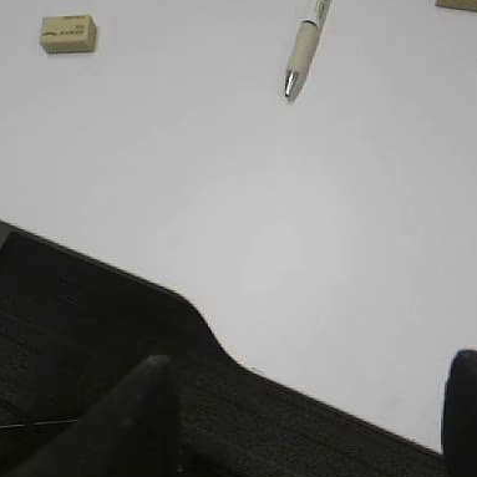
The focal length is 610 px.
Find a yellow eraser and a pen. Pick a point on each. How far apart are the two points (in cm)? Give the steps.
Yellow eraser: pixel (65, 34), depth: about 39.9 cm
Pen: pixel (309, 33), depth: about 39.2 cm
Offset in the image plane: about 15.8 cm
Depth offset = 39.9 - 39.2 = 0.7 cm
Straight-line distance = sqrt(offset in the image plane^2 + depth offset^2) = sqrt(15.8^2 + 0.7^2) = 15.8 cm
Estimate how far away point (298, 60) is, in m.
0.385
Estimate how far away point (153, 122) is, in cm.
38.4
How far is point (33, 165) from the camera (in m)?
0.378
